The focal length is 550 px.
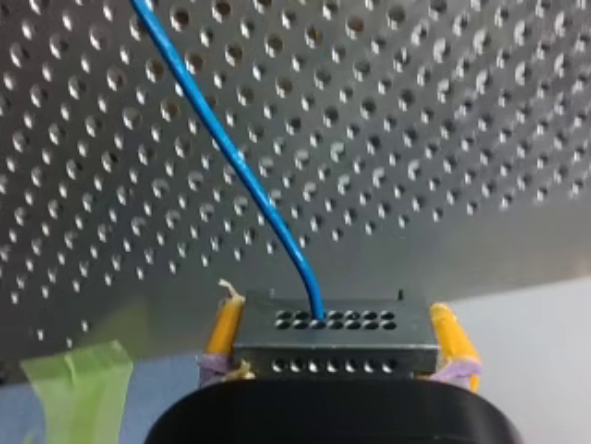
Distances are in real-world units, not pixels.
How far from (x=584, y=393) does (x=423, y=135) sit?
0.816ft

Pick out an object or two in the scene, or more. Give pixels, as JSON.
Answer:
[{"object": "black connector", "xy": [333, 332]}, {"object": "cable", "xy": [231, 158]}]

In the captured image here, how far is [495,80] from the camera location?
28.3 centimetres

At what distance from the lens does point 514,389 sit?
1.301 feet

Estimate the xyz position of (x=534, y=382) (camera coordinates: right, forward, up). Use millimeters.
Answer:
(174, 393, -116)

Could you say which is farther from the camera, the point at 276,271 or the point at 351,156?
the point at 276,271

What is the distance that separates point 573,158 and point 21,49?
29.2 cm

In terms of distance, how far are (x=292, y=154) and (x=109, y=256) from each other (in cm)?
12.7

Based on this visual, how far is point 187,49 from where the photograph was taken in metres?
0.277

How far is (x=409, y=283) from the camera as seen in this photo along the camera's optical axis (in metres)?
0.348

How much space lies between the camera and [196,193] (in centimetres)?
31.6

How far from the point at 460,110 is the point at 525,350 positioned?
0.186 metres

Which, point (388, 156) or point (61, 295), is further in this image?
point (61, 295)

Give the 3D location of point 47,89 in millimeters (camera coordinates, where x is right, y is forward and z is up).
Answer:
(-123, 288, 66)

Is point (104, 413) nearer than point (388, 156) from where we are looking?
No

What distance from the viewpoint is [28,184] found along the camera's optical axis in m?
0.314

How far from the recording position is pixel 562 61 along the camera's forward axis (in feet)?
0.912

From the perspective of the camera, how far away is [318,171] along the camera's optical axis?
310mm
